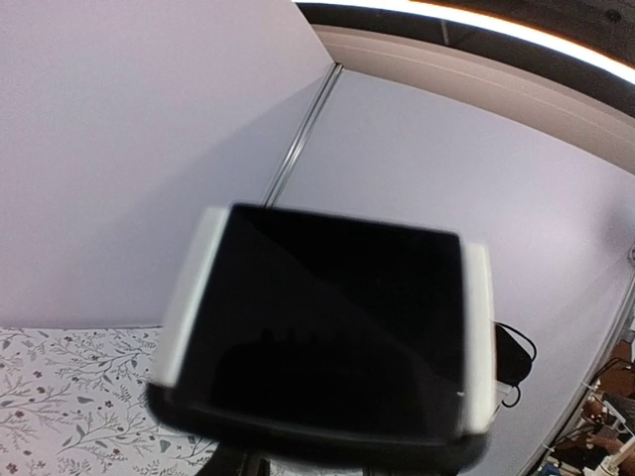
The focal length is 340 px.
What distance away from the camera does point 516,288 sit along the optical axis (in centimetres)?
71.6

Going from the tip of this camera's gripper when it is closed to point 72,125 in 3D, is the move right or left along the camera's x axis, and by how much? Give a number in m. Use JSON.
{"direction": "left", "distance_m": 0.426}

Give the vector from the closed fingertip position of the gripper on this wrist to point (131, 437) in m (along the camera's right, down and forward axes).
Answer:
(-0.300, 0.282, 0.335)

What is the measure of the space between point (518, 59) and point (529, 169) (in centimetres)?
198.0

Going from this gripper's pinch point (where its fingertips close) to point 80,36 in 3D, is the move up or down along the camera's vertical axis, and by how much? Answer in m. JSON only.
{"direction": "up", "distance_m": 0.383}

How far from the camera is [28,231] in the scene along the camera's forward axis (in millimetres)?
466

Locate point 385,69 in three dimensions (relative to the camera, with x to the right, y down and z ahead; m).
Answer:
(0.564, -1.304, 2.448)

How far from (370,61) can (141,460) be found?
2.852 metres

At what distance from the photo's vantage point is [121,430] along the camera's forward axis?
0.431 m

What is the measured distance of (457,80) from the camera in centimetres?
217.1

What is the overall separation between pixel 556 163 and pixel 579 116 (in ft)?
5.600

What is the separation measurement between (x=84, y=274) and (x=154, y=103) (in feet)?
1.265

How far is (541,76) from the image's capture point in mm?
1856

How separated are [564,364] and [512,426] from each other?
0.200m

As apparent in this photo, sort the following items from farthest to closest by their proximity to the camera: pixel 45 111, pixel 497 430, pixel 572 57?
1. pixel 572 57
2. pixel 497 430
3. pixel 45 111

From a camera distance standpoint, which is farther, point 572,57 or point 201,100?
point 572,57

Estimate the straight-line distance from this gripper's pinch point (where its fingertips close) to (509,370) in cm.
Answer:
53.1

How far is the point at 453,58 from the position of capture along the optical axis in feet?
7.103

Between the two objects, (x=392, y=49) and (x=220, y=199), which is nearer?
(x=220, y=199)

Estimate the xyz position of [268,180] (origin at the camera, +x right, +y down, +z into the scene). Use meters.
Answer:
(-0.140, -0.159, 1.011)

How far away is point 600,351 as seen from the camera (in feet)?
1.907

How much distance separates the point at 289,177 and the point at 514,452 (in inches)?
40.30

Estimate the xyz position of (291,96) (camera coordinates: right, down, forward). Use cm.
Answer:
(-6.7, -39.4, 92.0)

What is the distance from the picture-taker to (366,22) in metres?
2.565

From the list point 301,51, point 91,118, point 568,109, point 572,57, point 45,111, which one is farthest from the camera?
point 568,109

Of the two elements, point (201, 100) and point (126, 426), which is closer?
point (126, 426)

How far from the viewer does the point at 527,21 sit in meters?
1.748
